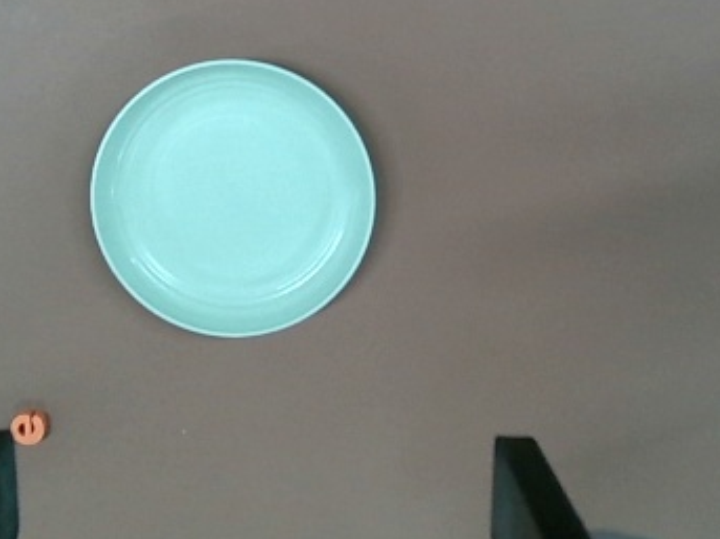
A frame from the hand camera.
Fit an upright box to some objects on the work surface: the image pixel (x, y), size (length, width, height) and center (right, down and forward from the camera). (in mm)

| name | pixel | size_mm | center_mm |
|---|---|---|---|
| turquoise plate | [229, 198] | [195, 194, 18] | [-90, -50, 579] |

